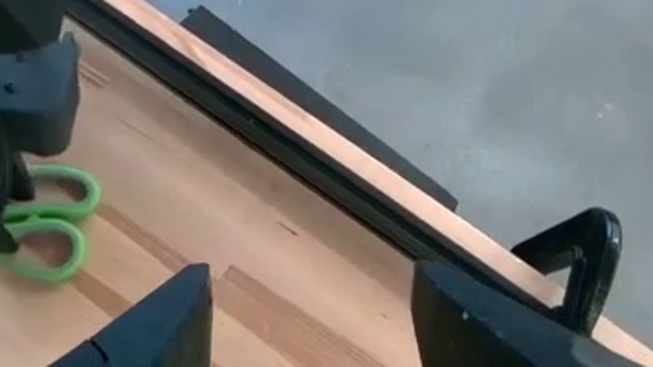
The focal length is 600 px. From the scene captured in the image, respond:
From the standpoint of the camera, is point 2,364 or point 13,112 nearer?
point 13,112

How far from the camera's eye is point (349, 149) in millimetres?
402

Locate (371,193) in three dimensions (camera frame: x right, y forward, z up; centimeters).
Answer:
(2.8, 39.3, -0.7)

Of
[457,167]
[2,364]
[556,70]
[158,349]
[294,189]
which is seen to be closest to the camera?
[158,349]

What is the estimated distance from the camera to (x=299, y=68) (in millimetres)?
1563

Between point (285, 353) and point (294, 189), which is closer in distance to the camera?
point (285, 353)

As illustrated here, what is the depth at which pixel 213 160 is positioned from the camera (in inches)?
15.73

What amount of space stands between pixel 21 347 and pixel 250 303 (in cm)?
14.0

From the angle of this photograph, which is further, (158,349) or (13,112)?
(13,112)

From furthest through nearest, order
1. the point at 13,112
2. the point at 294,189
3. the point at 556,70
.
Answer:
1. the point at 556,70
2. the point at 294,189
3. the point at 13,112

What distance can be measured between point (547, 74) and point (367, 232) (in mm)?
1423

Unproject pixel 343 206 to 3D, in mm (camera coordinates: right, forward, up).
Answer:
(11, 400, -15)

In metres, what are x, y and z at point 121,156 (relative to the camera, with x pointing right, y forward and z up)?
(-0.139, 0.392, 0.018)

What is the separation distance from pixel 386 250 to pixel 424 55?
1.312 metres

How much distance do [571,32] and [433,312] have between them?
181.1 centimetres

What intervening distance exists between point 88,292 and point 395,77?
1.324 meters

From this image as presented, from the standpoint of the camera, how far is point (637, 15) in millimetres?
1782

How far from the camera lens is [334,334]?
369 millimetres

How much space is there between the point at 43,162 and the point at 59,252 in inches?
2.57

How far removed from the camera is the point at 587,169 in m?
1.575

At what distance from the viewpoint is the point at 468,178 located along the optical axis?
4.969 ft

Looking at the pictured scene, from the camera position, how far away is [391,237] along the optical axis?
0.393 meters

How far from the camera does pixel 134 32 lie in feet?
1.357
